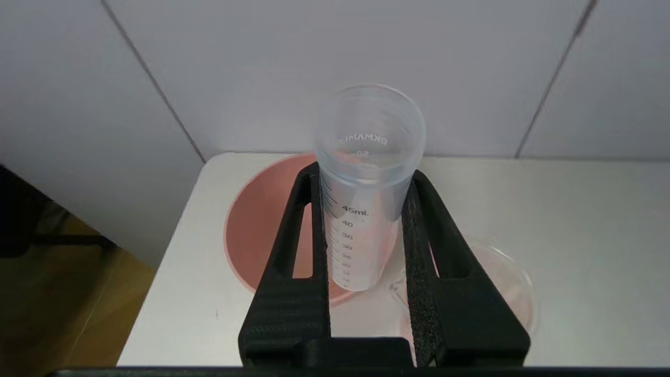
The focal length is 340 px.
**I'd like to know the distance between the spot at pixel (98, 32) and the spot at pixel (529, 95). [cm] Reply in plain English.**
distance from the spot at pixel (98, 32) to the spot at pixel (529, 95) is roughly 41.0 centimeters

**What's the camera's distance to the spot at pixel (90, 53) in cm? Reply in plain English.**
Measured from the camera, the spot at pixel (90, 53) is 32.9 centimeters away.

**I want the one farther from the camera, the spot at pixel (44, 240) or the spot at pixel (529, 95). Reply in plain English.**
Of the spot at pixel (44, 240) and the spot at pixel (529, 95), the more distant from the viewpoint is the spot at pixel (44, 240).

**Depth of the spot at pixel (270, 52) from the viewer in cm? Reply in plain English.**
Seen from the camera, the spot at pixel (270, 52) lies at a depth of 31.2 centimeters.

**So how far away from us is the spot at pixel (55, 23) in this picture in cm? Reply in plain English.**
The spot at pixel (55, 23) has a depth from the camera of 30.6 centimeters.

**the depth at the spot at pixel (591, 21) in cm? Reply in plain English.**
Seen from the camera, the spot at pixel (591, 21) lies at a depth of 25.9 centimeters.

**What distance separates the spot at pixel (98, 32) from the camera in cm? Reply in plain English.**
By my estimate, the spot at pixel (98, 32) is 31.0 centimeters from the camera.

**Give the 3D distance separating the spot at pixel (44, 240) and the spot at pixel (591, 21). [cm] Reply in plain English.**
The spot at pixel (44, 240) and the spot at pixel (591, 21) sit about 147.2 centimeters from each other.

